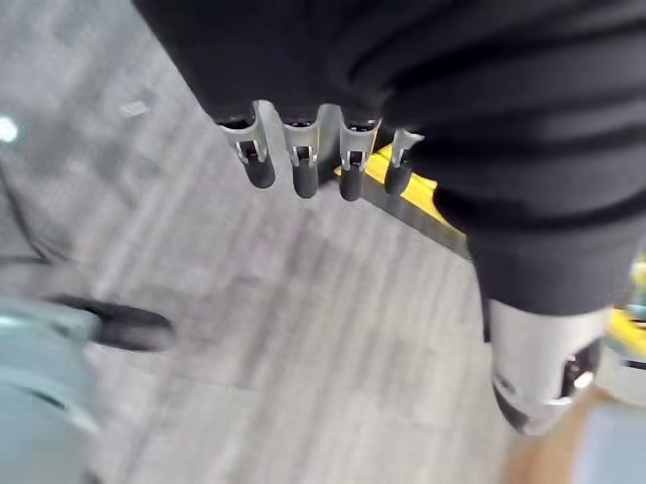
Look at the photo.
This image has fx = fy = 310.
camera-to-surface at x=42, y=450 minus camera-to-surface at x=294, y=53? Around 124 mm
Depth comparison between the surface at x=67, y=405 and the surface at x=175, y=331: which is farther? The surface at x=175, y=331
which is nearer, the surface at x=503, y=96 or the surface at x=147, y=435 The surface at x=503, y=96
What is the Euclidean distance between the surface at x=485, y=106 and the surface at x=67, y=405? Around 341 mm
